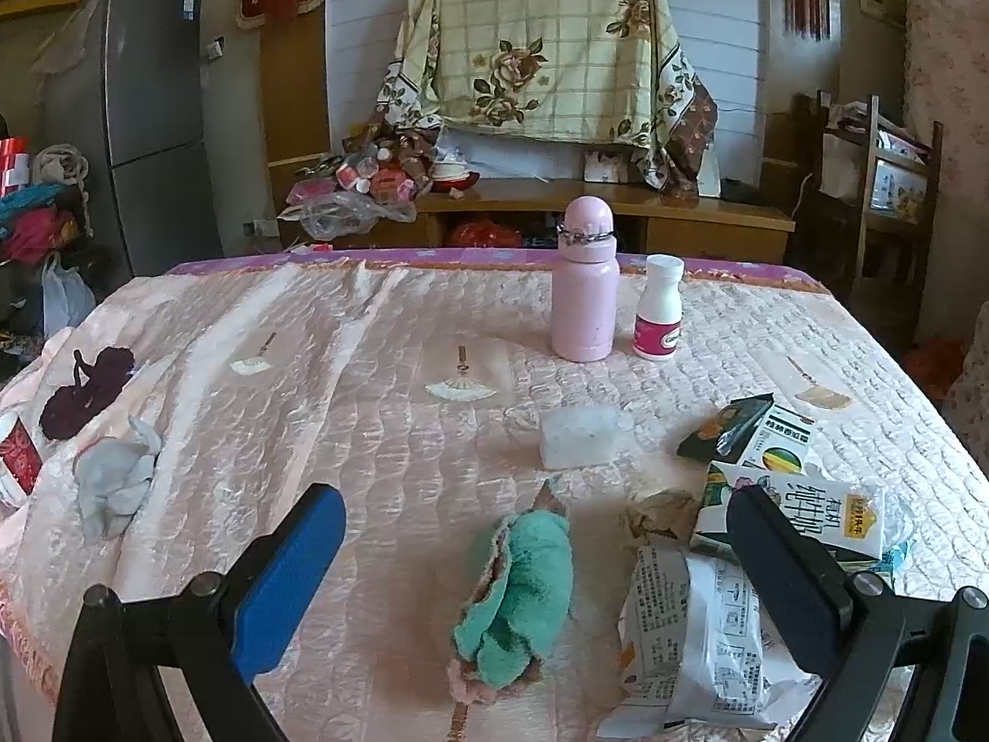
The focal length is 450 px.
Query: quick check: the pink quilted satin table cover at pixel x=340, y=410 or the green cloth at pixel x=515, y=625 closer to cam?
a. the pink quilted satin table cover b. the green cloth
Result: b.
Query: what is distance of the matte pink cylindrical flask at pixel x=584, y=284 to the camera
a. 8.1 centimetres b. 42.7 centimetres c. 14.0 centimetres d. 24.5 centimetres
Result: b.
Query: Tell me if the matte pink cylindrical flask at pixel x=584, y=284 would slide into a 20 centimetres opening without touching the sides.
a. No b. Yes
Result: b.
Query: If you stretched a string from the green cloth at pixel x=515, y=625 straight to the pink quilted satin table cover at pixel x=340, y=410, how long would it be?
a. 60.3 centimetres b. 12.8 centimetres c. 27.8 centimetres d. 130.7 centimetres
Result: c.
